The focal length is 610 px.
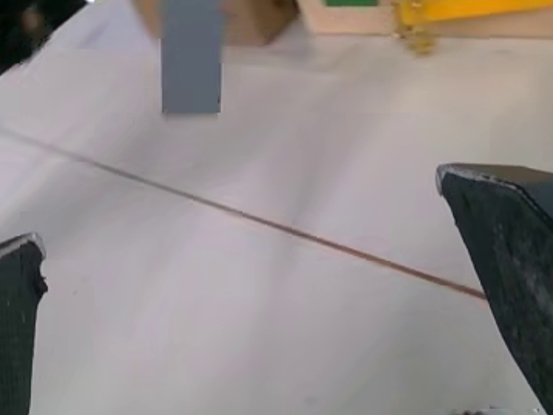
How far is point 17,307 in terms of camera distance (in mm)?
88

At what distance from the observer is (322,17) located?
0.460 meters

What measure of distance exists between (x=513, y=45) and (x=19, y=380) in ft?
1.261

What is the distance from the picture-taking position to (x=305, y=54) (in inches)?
18.84

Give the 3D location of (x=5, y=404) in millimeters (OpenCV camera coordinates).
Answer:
(-36, 27, 78)

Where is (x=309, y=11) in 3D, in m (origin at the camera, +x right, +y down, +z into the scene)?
(0.025, -0.149, 0.461)

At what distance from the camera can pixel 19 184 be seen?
44.1 centimetres

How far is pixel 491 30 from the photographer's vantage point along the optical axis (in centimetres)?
39.8

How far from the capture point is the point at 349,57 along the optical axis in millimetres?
457

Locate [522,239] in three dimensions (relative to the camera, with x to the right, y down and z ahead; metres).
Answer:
(0.031, 0.004, 0.083)

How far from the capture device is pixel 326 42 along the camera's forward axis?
1.575ft

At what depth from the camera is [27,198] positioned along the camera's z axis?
424 mm

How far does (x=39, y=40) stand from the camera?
217 millimetres

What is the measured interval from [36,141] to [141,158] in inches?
4.59
